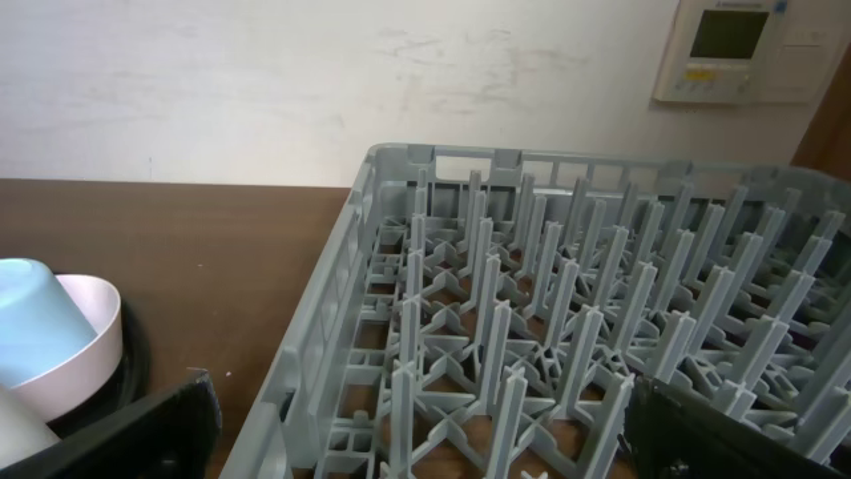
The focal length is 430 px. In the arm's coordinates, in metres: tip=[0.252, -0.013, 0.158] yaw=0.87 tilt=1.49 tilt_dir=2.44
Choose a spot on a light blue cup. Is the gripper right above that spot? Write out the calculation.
Light blue cup: at (45, 327)
Going straight down, the gripper lands: below the image
Gap right in the image ≈ -0.226 m
Gap up in the image ≈ 0.133 m
Image right, in the arm's axes = (cos(yaw), sin(yaw)) = (cos(0.87), sin(0.87)) = (0.645, 0.764)
Image up, in the arm's axes = (-sin(yaw), cos(yaw)) = (-0.764, 0.645)
Move = gap right × image right + gap up × image up = -0.226 × (0.645, 0.764) + 0.133 × (-0.764, 0.645) = (-0.247, -0.087) m
Target = tip + move = (0.252, -0.013) + (-0.247, -0.087) = (0.005, -0.100) m
Distance to move = √((-0.247)² + (-0.087)²) = 0.262 m
Lined up (within 0.02 m)? 0.262 ≥ 0.02, so no
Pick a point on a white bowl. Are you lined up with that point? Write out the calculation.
White bowl: at (57, 390)
Going straight down, the gripper lands: below the image
Gap right in the image ≈ -0.218 m
Gap up in the image ≈ 0.116 m
Image right, in the arm's axes = (cos(yaw), sin(yaw)) = (cos(0.87), sin(0.87)) = (0.645, 0.764)
Image up, in the arm's axes = (-sin(yaw), cos(yaw)) = (-0.764, 0.645)
Move = gap right × image right + gap up × image up = -0.218 × (0.645, 0.764) + 0.116 × (-0.764, 0.645) = (-0.229, -0.092) m
Target = tip + move = (0.252, -0.013) + (-0.229, -0.092) = (0.023, -0.105) m
Distance to move = √((-0.229)² + (-0.092)²) = 0.247 m
Lined up (within 0.02 m)? 0.247 ≥ 0.02, so no
